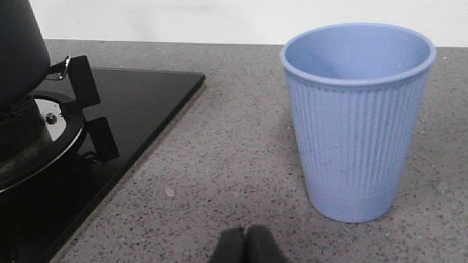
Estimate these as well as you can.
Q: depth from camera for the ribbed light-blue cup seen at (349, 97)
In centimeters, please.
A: 20.6 cm
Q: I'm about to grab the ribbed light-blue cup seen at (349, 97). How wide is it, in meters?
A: 0.066 m
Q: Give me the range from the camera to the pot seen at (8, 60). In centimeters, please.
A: 30.8 cm
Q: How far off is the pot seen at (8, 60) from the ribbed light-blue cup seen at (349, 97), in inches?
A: 9.7 in
